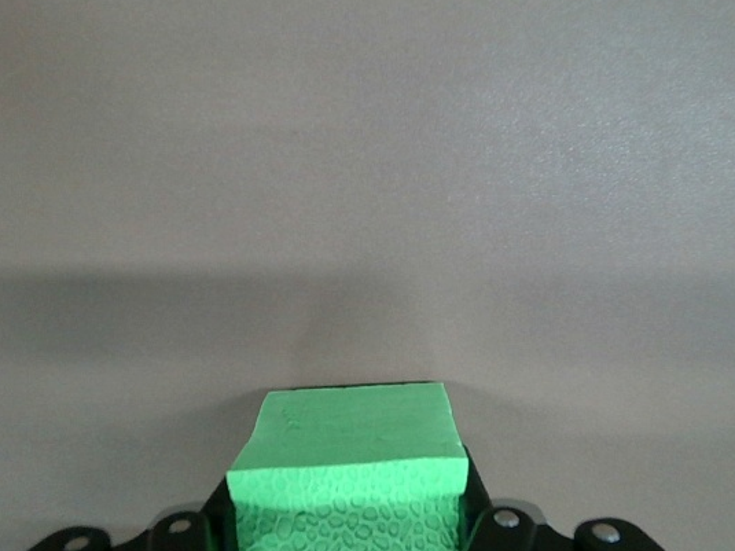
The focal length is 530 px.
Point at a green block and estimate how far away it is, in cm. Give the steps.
Pixel: (349, 476)
Edges: (231, 493), (462, 493)
Size in the image = 462 - 231 = 231 px
True size ~ 5.5 cm
Distance = focal length * true size / size in the image = 530 * 5.5 / 231 = 12.6 cm
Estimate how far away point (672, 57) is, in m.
0.18
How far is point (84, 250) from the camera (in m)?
0.18
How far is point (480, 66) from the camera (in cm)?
17.8
